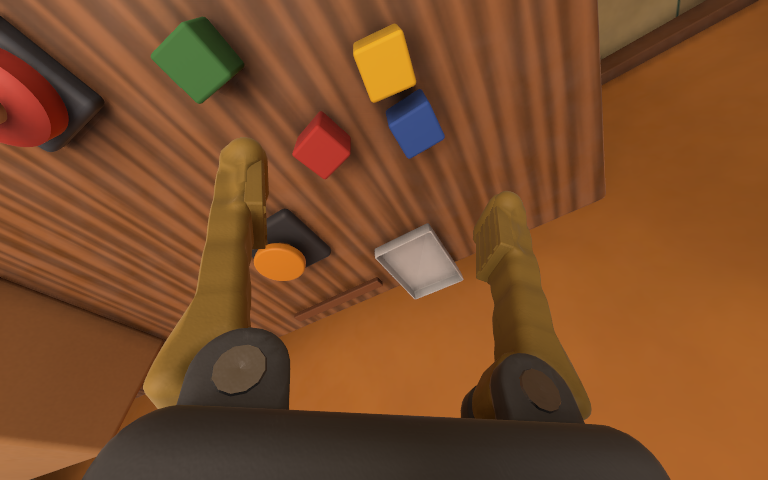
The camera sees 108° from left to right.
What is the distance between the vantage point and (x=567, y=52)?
0.319 meters

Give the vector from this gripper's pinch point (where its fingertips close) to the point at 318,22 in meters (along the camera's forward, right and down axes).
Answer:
(0.149, -0.065, -0.196)

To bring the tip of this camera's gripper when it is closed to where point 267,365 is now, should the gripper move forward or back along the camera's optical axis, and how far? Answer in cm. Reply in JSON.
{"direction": "back", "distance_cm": 8.0}

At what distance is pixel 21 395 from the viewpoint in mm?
448

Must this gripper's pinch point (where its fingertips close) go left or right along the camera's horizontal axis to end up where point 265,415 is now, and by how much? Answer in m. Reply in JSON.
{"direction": "left", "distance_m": 0.016}

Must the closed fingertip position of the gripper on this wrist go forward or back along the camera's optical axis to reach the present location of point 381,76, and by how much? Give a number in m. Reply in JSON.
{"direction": "forward", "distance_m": 0.142}

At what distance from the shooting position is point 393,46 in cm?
26.0

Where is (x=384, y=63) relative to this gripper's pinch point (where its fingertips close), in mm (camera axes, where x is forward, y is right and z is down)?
(135, 2, -146)

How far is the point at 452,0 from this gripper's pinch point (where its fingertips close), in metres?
0.269

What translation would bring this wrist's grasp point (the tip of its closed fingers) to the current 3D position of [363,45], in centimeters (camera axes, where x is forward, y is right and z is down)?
(12.9, -1.8, -15.9)

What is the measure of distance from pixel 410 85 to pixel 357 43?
6.7cm

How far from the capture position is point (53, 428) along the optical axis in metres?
0.461

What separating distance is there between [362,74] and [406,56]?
45mm

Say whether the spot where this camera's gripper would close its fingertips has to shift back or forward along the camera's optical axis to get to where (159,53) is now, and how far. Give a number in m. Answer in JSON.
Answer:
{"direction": "forward", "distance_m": 0.116}

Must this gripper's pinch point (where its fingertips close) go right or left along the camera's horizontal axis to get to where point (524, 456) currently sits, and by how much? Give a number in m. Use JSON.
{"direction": "right", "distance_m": 0.022}

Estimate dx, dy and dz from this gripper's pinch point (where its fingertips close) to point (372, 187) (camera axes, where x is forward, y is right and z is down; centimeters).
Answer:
(28.7, -1.6, -5.6)

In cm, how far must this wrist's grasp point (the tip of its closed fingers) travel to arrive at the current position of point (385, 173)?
28.2

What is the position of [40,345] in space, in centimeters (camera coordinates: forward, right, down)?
(48.7, -59.5, 18.3)

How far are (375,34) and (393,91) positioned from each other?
0.057m

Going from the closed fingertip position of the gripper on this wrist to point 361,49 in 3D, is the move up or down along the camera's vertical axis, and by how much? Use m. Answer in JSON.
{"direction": "up", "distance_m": 0.154}
